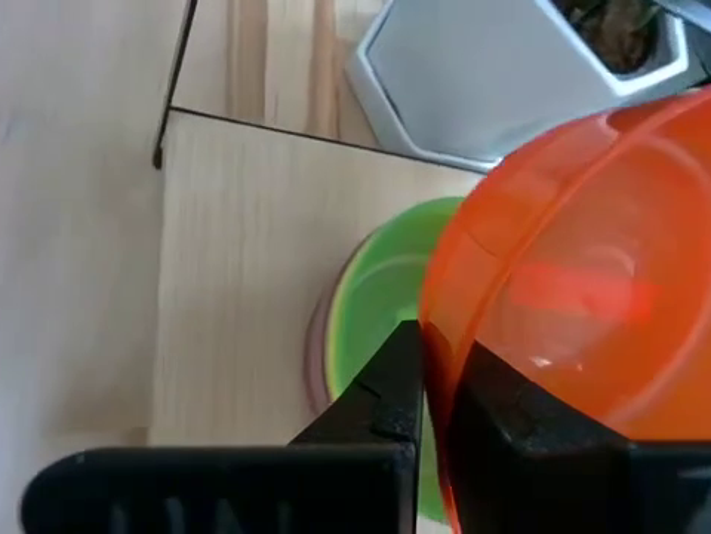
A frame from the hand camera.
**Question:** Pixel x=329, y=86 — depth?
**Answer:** 27.9 cm.

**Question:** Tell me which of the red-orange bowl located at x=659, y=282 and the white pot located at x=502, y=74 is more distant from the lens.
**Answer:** The white pot.

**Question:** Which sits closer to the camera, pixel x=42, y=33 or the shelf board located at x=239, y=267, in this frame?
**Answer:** The shelf board located at x=239, y=267.

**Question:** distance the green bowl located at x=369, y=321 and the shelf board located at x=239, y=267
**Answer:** 6.6 cm.

